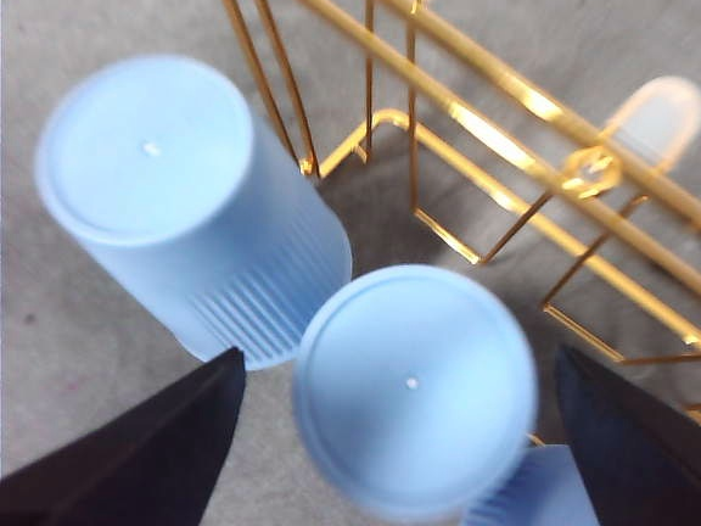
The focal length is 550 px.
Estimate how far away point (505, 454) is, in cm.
12.0
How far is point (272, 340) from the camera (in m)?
0.188
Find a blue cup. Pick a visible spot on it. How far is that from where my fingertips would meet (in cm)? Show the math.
Where the fingertips would meet: at (403, 363), depth ≈ 12.3 cm
Blue cup: at (183, 194), depth ≈ 13.7 cm
Ahead = object depth - fingertip depth = 13.7 - 12.3 = 1.4 cm
Right of the fingertips ≈ -5.5 cm
Down from the fingertips ≈ -3.9 cm
Total distance = √(ahead² + right² + down²) = √(1.4² + (-5.5)² + (-3.9)²) = 6.9 cm
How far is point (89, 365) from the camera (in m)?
0.273
